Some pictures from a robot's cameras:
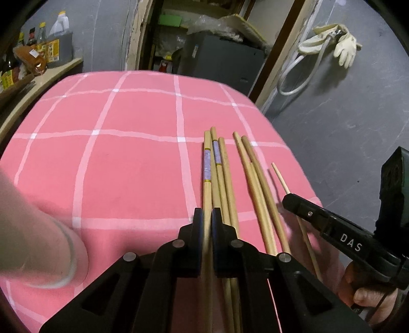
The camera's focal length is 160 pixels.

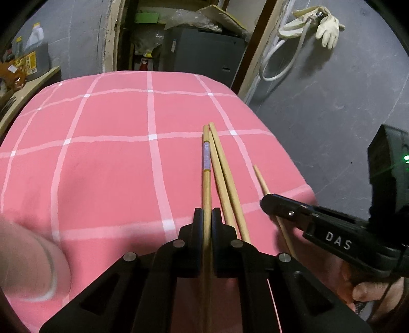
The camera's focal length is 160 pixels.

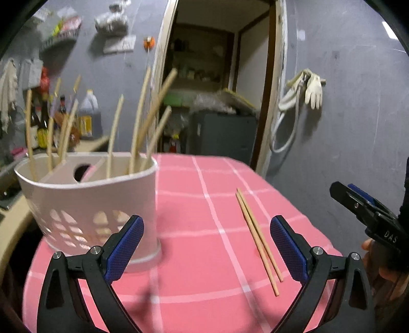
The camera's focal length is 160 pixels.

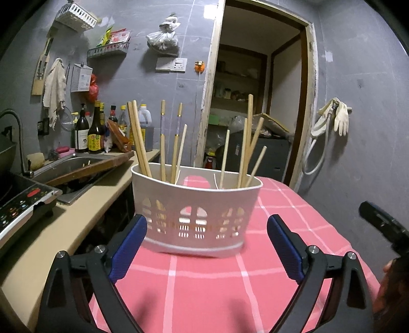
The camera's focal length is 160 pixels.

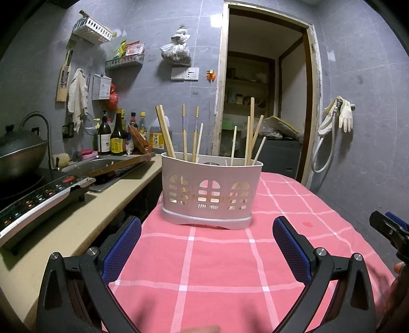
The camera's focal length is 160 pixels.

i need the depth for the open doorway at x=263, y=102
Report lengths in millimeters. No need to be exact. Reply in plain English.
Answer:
The depth is 2025 mm.
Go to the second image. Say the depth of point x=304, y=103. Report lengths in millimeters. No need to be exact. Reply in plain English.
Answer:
574 mm, roughly.
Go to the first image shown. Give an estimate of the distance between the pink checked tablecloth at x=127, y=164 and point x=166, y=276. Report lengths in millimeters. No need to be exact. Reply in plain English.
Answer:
~116 mm
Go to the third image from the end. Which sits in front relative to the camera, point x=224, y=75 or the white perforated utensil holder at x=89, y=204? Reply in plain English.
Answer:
the white perforated utensil holder at x=89, y=204
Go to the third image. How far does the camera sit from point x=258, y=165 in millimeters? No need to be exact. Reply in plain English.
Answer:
Maybe 1042 mm.
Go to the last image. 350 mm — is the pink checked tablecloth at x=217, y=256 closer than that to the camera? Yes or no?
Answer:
yes
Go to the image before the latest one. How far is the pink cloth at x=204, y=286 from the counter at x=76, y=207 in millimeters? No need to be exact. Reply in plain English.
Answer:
About 309 mm.
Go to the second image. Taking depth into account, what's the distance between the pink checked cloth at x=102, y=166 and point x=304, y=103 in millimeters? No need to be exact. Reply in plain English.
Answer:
Looks like 787 mm.
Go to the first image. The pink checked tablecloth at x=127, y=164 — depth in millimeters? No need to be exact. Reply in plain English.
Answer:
About 141 mm from the camera.
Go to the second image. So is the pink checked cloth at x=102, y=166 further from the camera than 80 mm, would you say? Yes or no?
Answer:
yes
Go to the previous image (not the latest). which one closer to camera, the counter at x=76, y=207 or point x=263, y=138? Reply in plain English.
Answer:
The counter at x=76, y=207.
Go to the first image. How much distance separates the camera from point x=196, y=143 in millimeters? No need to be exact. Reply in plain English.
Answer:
Looks like 188 mm.
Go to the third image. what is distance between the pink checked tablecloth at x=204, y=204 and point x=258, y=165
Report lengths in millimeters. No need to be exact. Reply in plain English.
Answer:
About 841 mm apart.
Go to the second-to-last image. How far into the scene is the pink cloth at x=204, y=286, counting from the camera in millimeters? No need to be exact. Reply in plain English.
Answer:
I'd say 171 mm.
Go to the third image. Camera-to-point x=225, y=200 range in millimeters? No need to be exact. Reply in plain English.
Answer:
The depth is 317 mm.
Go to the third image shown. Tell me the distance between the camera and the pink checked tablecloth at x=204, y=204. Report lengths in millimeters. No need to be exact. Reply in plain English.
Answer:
It's roughly 295 mm from the lens.
